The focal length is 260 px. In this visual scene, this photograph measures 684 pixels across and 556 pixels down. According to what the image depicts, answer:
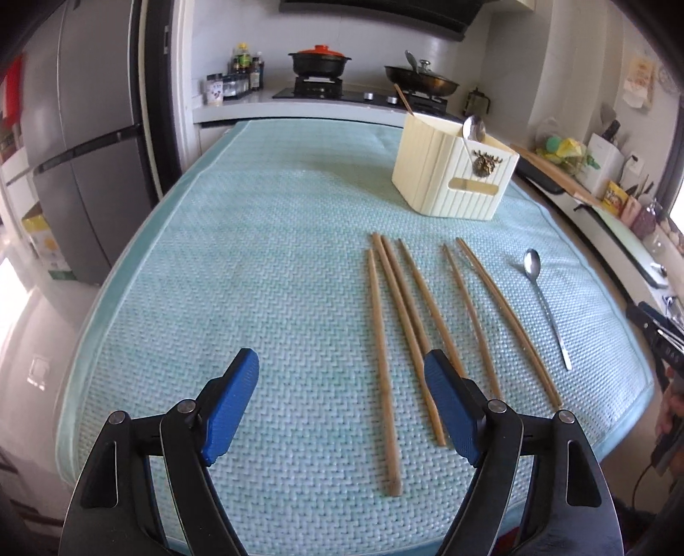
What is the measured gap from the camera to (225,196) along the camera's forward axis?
0.34 metres

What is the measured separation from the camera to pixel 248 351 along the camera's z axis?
110 mm

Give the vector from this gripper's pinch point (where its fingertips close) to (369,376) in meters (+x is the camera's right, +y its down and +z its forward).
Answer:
(0.022, 0.033, 0.054)

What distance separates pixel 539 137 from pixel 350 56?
3.095 ft

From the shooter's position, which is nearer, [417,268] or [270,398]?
[270,398]

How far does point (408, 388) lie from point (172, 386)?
0.18 meters

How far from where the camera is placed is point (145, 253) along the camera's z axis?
0.24 metres

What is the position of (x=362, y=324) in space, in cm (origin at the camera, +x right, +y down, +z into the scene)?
(1.9, 3.4, 21.8)

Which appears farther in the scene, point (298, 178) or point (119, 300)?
point (298, 178)

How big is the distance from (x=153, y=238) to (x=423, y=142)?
0.37m

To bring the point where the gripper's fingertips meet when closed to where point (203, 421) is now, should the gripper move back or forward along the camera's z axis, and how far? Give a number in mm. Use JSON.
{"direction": "back", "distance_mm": 65}

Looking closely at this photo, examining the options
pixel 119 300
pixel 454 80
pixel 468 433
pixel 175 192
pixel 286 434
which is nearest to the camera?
pixel 468 433

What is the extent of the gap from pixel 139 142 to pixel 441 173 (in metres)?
0.90

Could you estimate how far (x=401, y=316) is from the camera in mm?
224

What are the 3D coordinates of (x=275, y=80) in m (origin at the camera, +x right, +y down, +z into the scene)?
(-0.312, -0.994, 0.984)

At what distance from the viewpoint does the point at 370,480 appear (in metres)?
0.13

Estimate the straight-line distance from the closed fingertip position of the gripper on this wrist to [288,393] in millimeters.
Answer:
67

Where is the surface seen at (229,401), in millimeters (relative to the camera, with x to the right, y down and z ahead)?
(-39, 42, 81)

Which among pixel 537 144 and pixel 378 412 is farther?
pixel 537 144

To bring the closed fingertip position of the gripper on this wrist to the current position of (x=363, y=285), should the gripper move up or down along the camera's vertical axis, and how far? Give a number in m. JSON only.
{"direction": "up", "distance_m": 0.033}

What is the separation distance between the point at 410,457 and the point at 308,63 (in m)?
1.11

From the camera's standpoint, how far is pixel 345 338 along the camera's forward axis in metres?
0.21

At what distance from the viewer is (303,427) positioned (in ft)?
0.51

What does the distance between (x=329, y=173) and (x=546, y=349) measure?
40.8 centimetres

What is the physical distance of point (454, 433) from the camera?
76 mm

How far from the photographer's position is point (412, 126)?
32.1cm

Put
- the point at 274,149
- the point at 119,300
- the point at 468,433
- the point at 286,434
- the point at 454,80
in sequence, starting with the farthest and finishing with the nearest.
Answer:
1. the point at 454,80
2. the point at 274,149
3. the point at 119,300
4. the point at 286,434
5. the point at 468,433
